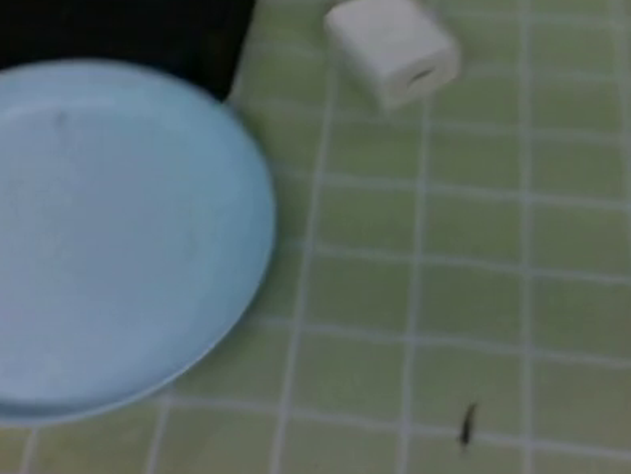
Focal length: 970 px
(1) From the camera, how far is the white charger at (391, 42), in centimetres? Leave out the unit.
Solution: 48.3
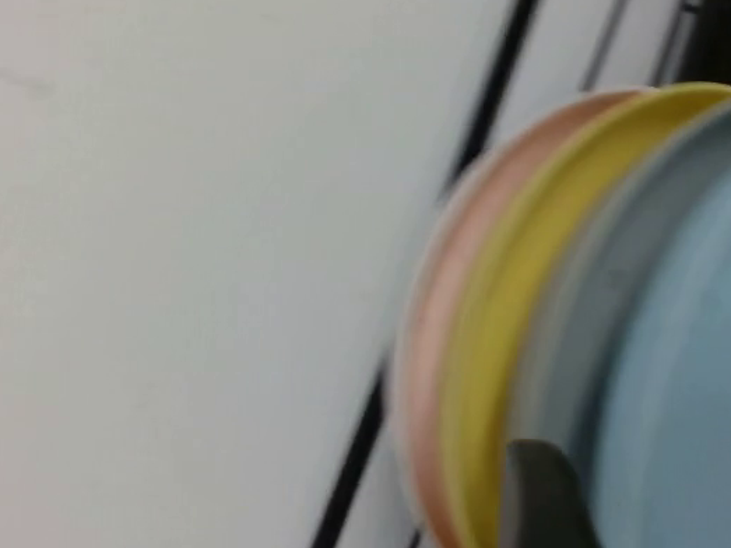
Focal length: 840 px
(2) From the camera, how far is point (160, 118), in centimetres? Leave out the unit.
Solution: 29.5
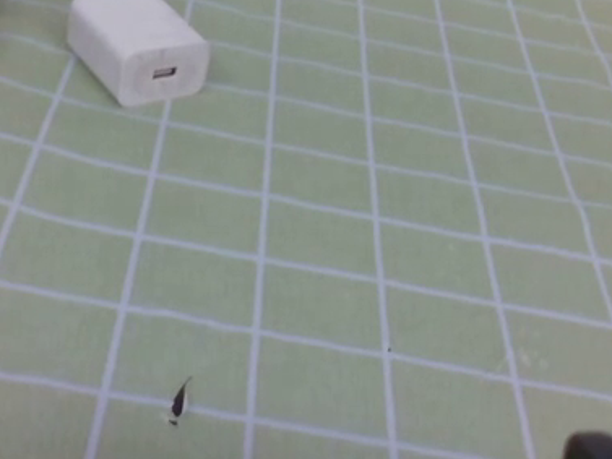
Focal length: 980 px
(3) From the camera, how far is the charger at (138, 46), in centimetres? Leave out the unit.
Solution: 44.4
